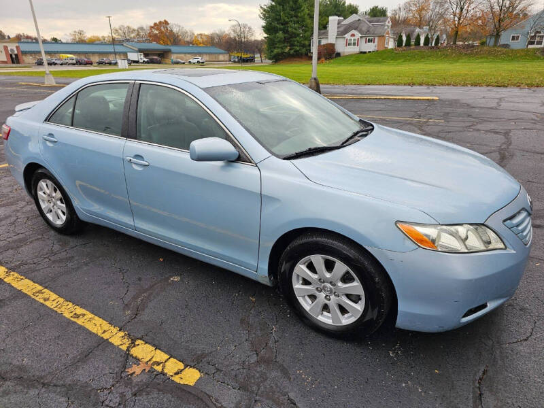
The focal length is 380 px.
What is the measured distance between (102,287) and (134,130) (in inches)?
51.6

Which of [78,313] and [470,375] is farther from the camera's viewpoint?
[78,313]

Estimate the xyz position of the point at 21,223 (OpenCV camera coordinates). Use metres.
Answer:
(-2.86, 0.22, 4.28)

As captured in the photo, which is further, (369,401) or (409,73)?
(409,73)

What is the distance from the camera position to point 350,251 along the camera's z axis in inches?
85.0

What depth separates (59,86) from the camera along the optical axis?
840 inches

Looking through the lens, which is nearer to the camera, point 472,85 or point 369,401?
point 369,401

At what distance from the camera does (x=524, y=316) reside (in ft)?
8.50

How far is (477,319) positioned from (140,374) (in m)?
2.23

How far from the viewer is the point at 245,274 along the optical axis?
2.70 metres

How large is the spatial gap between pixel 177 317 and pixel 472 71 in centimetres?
2649

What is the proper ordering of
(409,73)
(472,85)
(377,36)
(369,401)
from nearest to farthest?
(369,401) < (472,85) < (409,73) < (377,36)

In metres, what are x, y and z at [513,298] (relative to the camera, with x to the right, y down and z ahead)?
(1.78, 0.70, 2.78)

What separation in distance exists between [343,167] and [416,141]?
1.09 m

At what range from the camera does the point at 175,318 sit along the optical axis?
8.84 ft

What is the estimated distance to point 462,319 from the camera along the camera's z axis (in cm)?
208

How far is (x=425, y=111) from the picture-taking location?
10.5 metres

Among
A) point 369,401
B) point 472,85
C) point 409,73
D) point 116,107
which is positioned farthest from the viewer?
point 409,73

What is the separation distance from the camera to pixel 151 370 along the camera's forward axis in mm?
2236

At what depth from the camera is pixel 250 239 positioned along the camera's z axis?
8.36ft

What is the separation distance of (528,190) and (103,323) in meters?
4.94

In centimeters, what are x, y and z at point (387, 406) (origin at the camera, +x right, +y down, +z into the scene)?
(60, 106, 197)

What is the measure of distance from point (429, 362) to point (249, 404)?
1.10 meters
